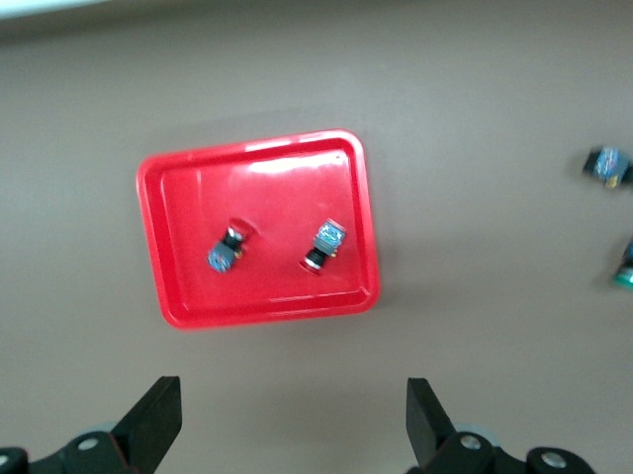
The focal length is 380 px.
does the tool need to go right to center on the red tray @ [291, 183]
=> no
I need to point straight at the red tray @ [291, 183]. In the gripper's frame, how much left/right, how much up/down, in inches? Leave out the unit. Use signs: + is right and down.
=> -1.3, -4.4
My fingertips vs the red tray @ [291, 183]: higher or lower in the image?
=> lower
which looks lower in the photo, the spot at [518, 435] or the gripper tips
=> the spot at [518, 435]
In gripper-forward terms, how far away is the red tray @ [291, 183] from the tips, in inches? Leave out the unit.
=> 16.3
